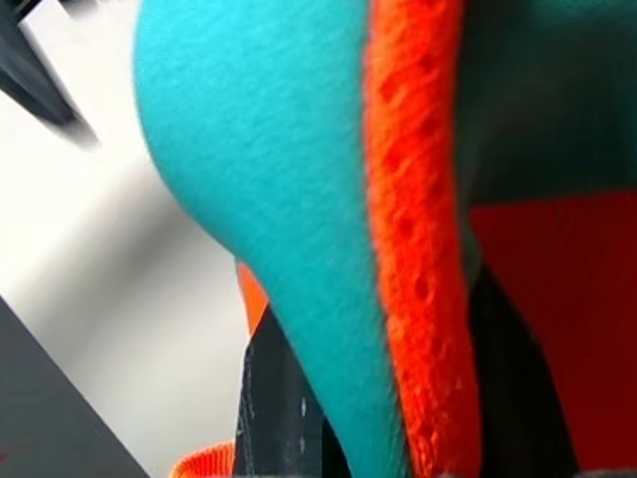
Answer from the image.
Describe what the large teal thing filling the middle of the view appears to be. It appears to be a soft, padded piece of fabric with a bright orange textured edge, possibly part of a bag or strap.
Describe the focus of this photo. Soft and somewhat blurry, especially the background.
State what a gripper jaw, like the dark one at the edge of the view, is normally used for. It is normally used for grasping and holding objects.
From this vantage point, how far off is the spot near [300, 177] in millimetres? Approximately 72 millimetres
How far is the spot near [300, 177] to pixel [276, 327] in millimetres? Approximately 25 millimetres
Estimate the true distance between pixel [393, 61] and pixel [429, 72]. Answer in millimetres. Approximately 4 millimetres
